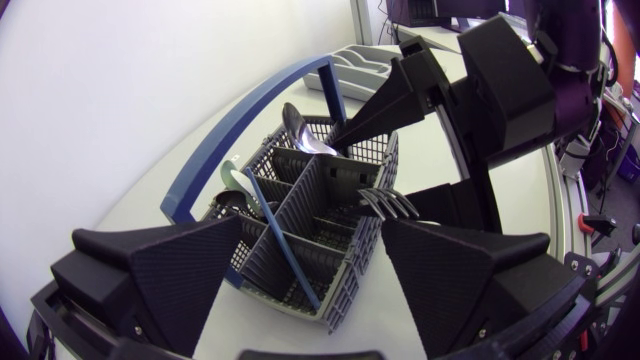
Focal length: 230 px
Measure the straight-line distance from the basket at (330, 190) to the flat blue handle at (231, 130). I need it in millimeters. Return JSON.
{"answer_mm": 168}
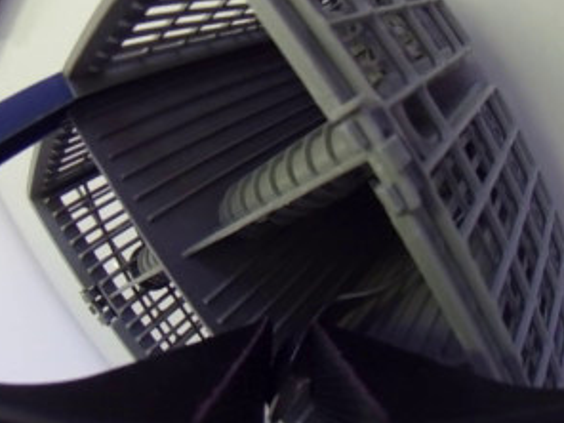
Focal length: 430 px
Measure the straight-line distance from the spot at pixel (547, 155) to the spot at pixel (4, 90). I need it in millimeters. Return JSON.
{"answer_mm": 511}
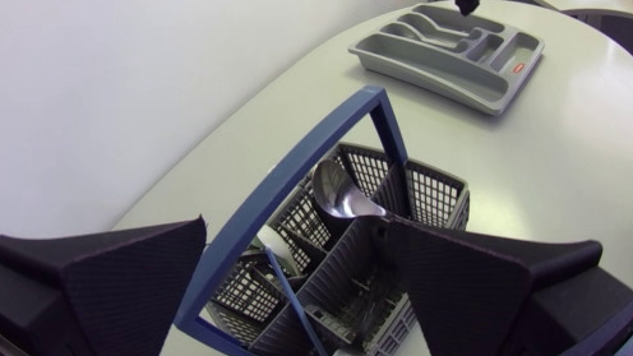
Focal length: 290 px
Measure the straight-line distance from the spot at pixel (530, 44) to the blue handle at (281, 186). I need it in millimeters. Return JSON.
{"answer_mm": 620}
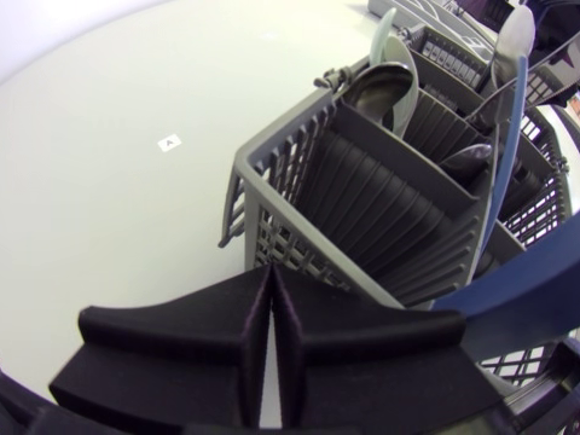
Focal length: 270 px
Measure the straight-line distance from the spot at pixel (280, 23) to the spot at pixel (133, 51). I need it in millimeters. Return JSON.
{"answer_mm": 232}
